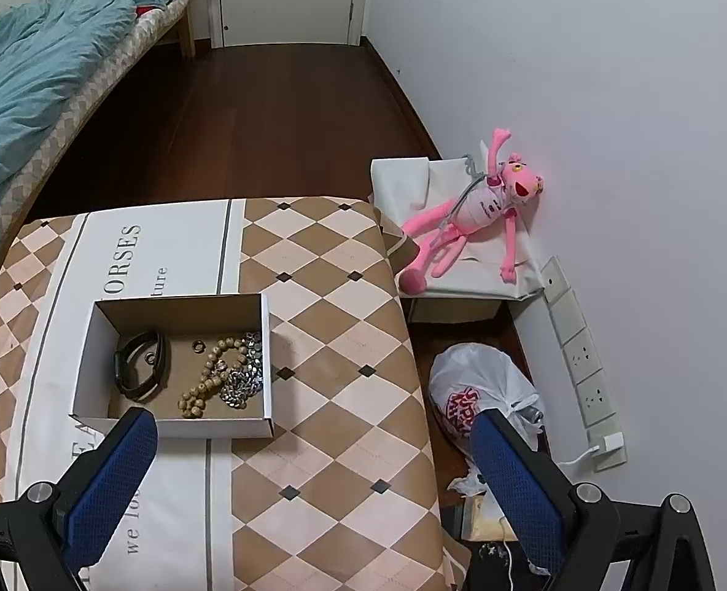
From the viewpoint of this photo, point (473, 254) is 34 in away.
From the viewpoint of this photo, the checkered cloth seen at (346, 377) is 15 in away.
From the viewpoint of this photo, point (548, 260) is 29 in away.
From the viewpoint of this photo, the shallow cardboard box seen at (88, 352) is 11 in away.
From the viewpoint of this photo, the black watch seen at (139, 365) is 13 in away.
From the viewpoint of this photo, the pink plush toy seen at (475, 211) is 32 in away.
